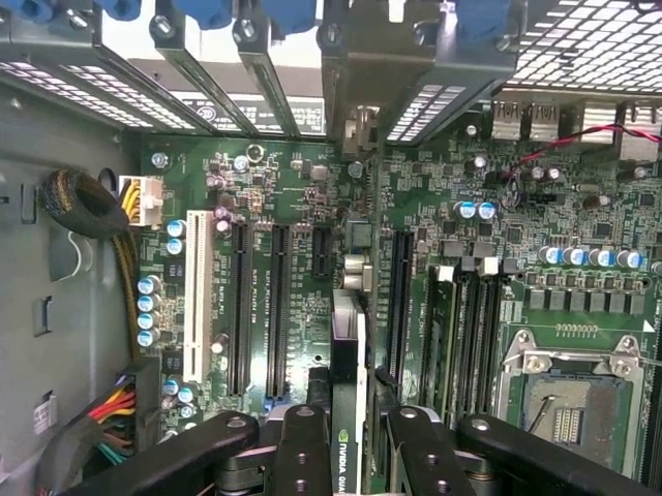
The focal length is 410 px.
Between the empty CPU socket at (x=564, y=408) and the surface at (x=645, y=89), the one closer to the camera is the surface at (x=645, y=89).
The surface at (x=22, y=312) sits 14cm from the camera.
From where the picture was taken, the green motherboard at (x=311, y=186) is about 21cm away.
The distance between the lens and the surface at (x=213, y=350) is 21cm.
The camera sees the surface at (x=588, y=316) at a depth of 21cm.
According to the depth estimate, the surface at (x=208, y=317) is 21cm from the camera.
